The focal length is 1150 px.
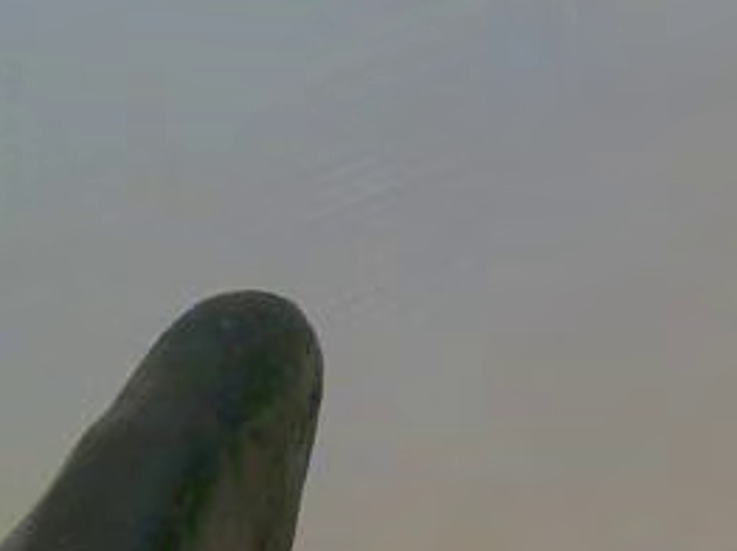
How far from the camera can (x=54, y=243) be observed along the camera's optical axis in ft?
0.663

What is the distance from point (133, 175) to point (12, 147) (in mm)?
20

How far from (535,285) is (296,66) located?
69mm

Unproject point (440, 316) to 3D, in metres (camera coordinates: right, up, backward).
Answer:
(0.015, -0.008, -0.230)

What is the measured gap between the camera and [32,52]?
0.187 meters

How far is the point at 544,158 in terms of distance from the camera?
22.1cm

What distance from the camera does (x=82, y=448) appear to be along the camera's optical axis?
76 mm

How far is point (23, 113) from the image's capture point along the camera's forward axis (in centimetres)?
19.1

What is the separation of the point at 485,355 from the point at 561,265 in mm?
24

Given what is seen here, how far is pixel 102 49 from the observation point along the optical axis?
0.623 feet

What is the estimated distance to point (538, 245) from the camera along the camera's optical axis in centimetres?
22.9

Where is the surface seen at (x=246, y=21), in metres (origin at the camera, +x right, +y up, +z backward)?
(-0.020, 0.042, -0.194)

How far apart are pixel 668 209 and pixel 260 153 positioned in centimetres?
8.6

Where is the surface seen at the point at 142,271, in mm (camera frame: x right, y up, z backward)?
(-40, 1, -209)

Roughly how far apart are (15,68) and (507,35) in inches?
3.29

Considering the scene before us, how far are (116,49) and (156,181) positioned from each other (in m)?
0.024

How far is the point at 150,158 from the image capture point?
200mm

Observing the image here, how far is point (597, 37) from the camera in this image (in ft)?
0.697
